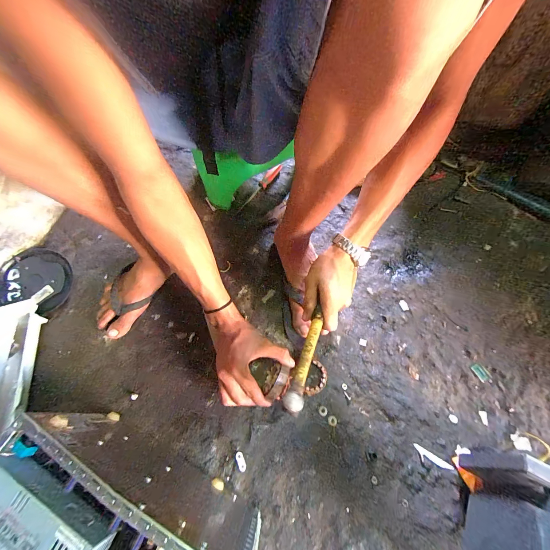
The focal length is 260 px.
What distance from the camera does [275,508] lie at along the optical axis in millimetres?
397

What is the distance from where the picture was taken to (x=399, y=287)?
55.0 cm

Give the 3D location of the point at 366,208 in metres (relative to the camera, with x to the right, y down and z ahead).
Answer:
(0.136, -0.100, 0.394)

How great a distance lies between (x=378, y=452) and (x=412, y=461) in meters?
0.050

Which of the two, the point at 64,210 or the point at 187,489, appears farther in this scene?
the point at 64,210

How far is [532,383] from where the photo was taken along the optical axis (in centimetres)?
47.0

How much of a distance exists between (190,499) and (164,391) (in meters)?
0.161

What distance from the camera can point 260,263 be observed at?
0.571 meters

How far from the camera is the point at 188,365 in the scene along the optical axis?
1.584 feet

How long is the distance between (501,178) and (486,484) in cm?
61.2

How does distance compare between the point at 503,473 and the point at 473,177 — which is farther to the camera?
the point at 473,177

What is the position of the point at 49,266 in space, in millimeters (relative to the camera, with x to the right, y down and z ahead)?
(-504, -20, 553)

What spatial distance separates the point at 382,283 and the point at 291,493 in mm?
402

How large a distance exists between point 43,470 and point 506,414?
647 millimetres

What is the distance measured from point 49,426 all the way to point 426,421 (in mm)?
532

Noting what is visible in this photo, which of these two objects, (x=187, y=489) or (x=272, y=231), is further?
(x=272, y=231)

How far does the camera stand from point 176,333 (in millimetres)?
507

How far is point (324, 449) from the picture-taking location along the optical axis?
16.79 inches

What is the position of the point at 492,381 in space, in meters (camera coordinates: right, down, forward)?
(0.372, 0.183, 0.472)

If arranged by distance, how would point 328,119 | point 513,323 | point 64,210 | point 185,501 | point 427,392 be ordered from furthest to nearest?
1. point 64,210
2. point 513,323
3. point 427,392
4. point 185,501
5. point 328,119

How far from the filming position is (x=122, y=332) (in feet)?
1.621

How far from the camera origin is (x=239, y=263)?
0.576m

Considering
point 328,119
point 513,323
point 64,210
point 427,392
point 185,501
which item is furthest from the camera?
point 64,210
